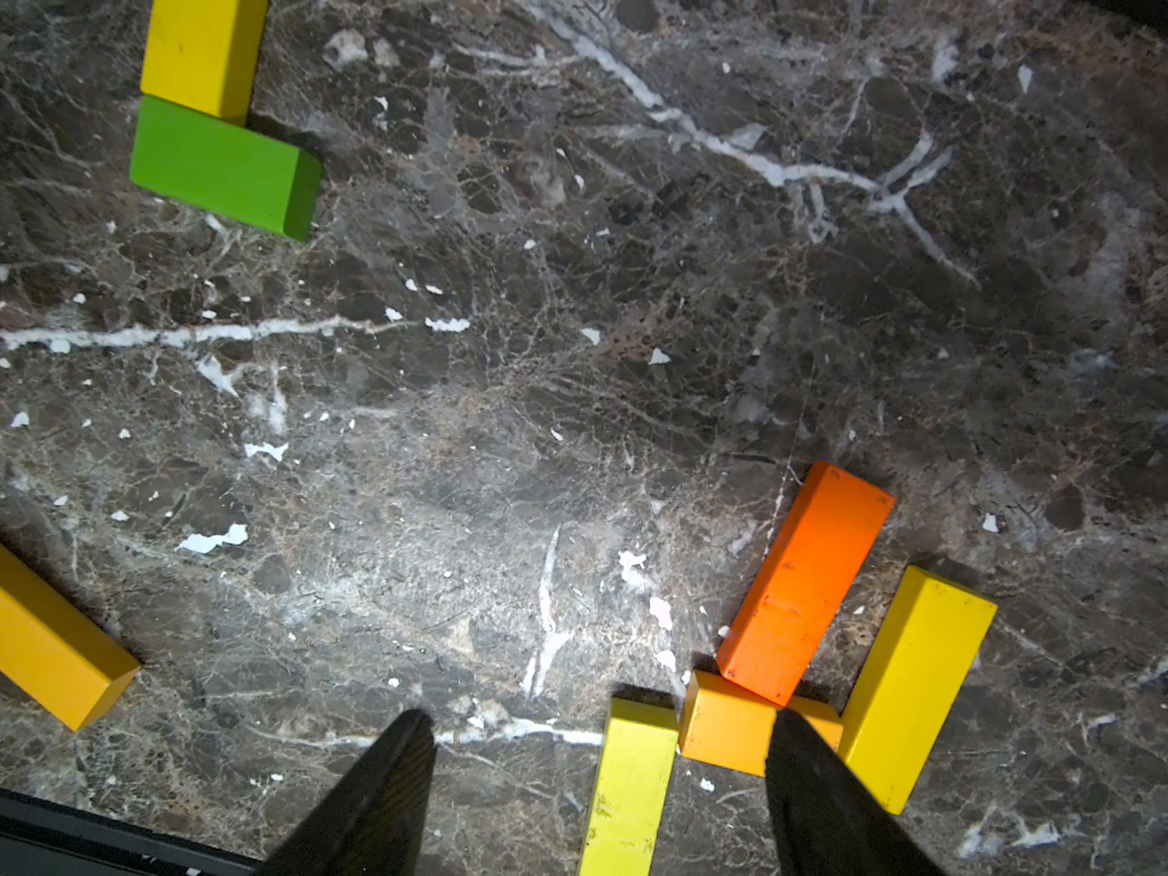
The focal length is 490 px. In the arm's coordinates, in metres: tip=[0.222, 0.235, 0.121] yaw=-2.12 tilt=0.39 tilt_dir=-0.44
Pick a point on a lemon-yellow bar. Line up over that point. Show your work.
Lemon-yellow bar: pixel (204, 34)
Going straight down, the gripper lands at: (609, 553)
Offset right in the picture ≈ -0.145 m
Offset up in the picture ≈ 0.181 m
Picture right, in the arm's axes = (cos(yaw), sin(yaw)) = (cos(-2.12), sin(-2.12)) = (-0.522, -0.853)
Picture up, in the arm's axes = (-sin(yaw), cos(yaw)) = (0.853, -0.522)
Move = offset right × picture right + offset up × picture up = -0.145 × (-0.522, -0.853) + 0.181 × (0.853, -0.522) = (0.230, 0.029) m
Target = tip + move = (0.222, 0.235) + (0.230, 0.029) = (0.452, 0.264) m
Distance to move = √(0.230² + 0.029²) = 0.232 m
Lined up before the move (within 0.02 m)? 0.232 ≥ 0.02, so no
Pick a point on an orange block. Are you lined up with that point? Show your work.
Orange block: pixel (842, 509)
Going straight down, the gripper lands at: (609, 553)
Offset right in the picture ≈ 0.090 m
Offset up in the picture ≈ 0.022 m
Picture right, in the arm's axes = (cos(yaw), sin(yaw)) = (cos(-2.12), sin(-2.12)) = (-0.522, -0.853)
Picture up, in the arm's axes = (-sin(yaw), cos(yaw)) = (0.853, -0.522)
Move = offset right × picture right + offset up × picture up = 0.090 × (-0.522, -0.853) + 0.022 × (0.853, -0.522) = (-0.028, -0.088) m
Target = tip + move = (0.222, 0.235) + (-0.028, -0.088) = (0.194, 0.147) m
Distance to move = √((-0.028)² + (-0.088)²) = 0.092 m
Lined up (within 0.02 m)? 0.092 ≥ 0.02, so no
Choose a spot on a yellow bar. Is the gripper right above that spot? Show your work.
Yellow bar: pixel (934, 628)
Going straight down, the gripper lands at: (609, 553)
Offset right in the picture ≈ 0.127 m
Offset up in the picture ≈ -0.022 m
Picture right, in the arm's axes = (cos(yaw), sin(yaw)) = (cos(-2.12), sin(-2.12)) = (-0.522, -0.853)
Picture up, in the arm's axes = (-sin(yaw), cos(yaw)) = (0.853, -0.522)
Move = offset right × picture right + offset up × picture up = 0.127 × (-0.522, -0.853) + (-0.022) × (0.853, -0.522) = (-0.085, -0.097) m
Target = tip + move = (0.222, 0.235) + (-0.085, -0.097) = (0.137, 0.138) m
Distance to move = √((-0.085)² + (-0.097)²) = 0.129 m
Lined up (within 0.02 m)? 0.129 ≥ 0.02, so no
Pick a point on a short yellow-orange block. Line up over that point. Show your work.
Short yellow-orange block: pixel (44, 658)
Going straight down, the gripper lands at: (609, 553)
Offset right in the picture ≈ -0.236 m
Offset up in the picture ≈ -0.041 m
Picture right, in the arm's axes = (cos(yaw), sin(yaw)) = (cos(-2.12), sin(-2.12)) = (-0.522, -0.853)
Picture up, in the arm's axes = (-sin(yaw), cos(yaw)) = (0.853, -0.522)
Move = offset right × picture right + offset up × picture up = -0.236 × (-0.522, -0.853) + (-0.041) × (0.853, -0.522) = (0.088, 0.223) m
Target = tip + move = (0.222, 0.235) + (0.088, 0.223) = (0.310, 0.458) m
Distance to move = √(0.088² + 0.223²) = 0.240 m
Lined up before the move (within 0.02 m)? 0.240 ≥ 0.02, so no
